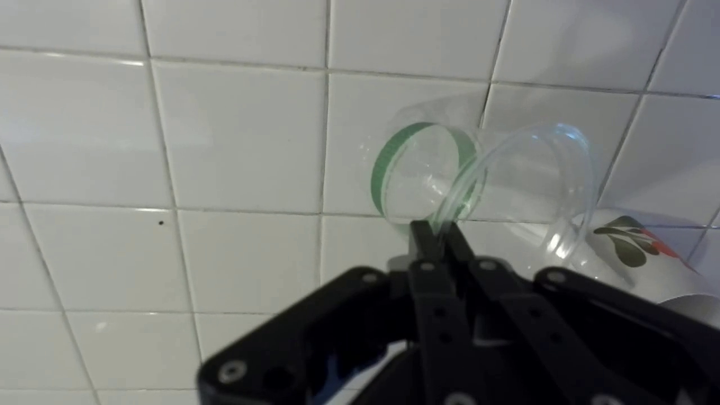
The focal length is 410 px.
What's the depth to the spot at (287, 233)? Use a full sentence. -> Along the camera's viewing axis, the spot at (287, 233) is 0.335m out.
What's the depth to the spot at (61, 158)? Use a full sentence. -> Along the camera's viewing axis, the spot at (61, 158) is 0.292m out.
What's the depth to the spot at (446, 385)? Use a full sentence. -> Along the camera's viewing axis, the spot at (446, 385) is 0.073m out.
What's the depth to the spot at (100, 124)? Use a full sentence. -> Along the camera's viewing axis, the spot at (100, 124) is 0.281m out.
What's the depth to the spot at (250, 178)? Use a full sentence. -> Along the camera's viewing axis, the spot at (250, 178) is 0.308m out.
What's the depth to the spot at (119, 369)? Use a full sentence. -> Along the camera's viewing axis, the spot at (119, 369) is 0.406m out.
